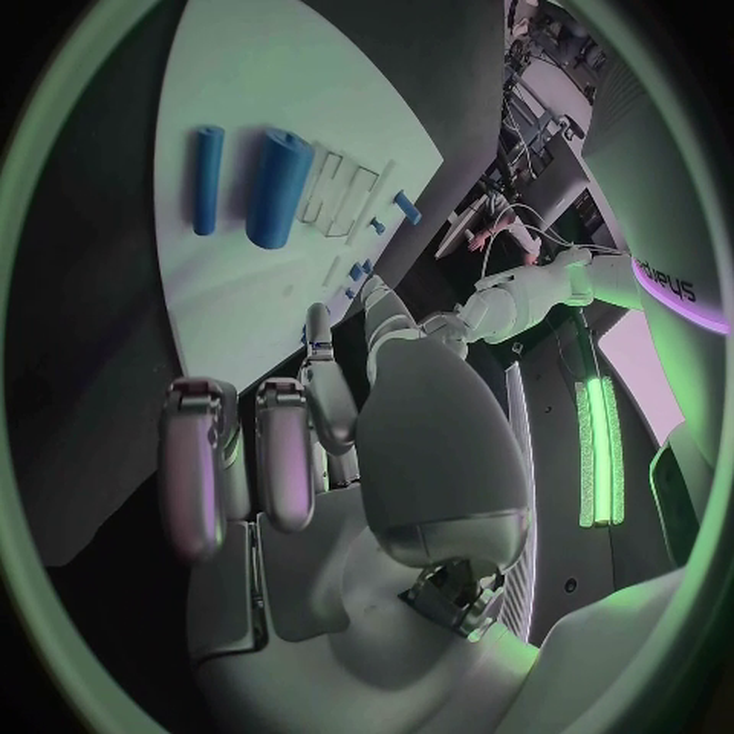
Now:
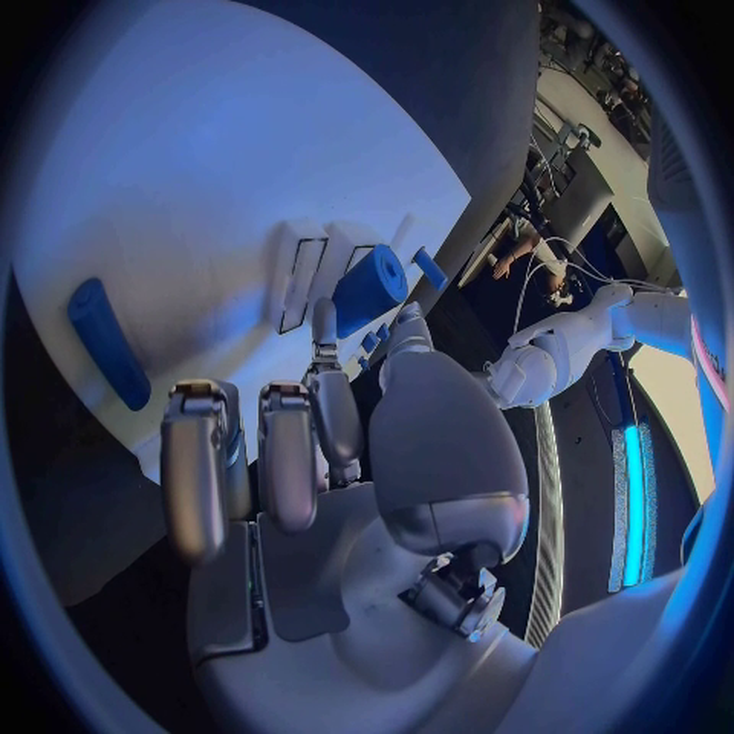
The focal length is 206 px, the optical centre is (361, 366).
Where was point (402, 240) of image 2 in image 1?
[386, 179]
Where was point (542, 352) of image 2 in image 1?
[503, 291]
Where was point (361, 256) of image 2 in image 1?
[361, 176]
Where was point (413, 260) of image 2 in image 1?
[394, 201]
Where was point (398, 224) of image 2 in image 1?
[384, 165]
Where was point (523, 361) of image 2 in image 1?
[486, 296]
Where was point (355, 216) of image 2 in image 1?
[357, 151]
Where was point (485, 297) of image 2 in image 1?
[461, 270]
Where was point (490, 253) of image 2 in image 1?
[466, 228]
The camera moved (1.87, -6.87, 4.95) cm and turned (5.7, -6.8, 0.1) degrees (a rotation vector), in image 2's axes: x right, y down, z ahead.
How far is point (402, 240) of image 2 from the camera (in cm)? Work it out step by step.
Same point in image 1: (386, 179)
Lens distortion: too large to triangulate
Depth ≈ 18.3 cm
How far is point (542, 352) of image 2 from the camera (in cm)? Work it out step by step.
Same point in image 1: (503, 291)
Lens distortion: too large to triangulate
Depth ≈ 25.7 cm
